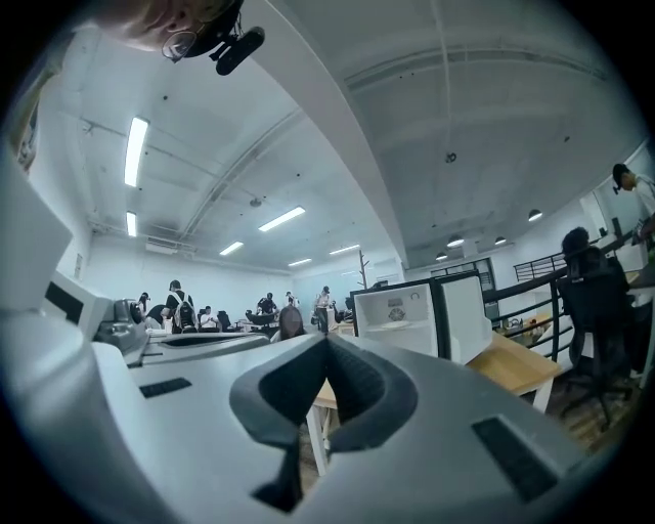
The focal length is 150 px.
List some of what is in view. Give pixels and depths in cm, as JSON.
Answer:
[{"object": "fridge", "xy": [401, 307], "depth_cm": 84.0}]

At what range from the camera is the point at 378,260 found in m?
5.891

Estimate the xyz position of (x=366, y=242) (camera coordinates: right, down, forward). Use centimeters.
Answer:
(158.4, -72.6, 622.7)

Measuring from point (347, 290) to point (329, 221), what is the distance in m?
2.683

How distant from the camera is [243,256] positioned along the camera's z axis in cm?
567.8

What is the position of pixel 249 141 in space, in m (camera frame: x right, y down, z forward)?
(-1.113, -1.661, 1.726)

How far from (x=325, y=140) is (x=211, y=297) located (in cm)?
573.6

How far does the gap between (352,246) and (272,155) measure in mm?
4276

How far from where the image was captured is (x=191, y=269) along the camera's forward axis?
14.051 ft

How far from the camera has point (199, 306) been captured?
164.19 inches

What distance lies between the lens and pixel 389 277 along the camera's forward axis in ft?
18.433

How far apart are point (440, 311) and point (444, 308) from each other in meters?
0.022

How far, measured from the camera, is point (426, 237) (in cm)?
564.5

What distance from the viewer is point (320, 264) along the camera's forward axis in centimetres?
638.7

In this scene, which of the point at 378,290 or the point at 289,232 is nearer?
the point at 378,290

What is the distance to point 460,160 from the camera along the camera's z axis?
227.2 cm
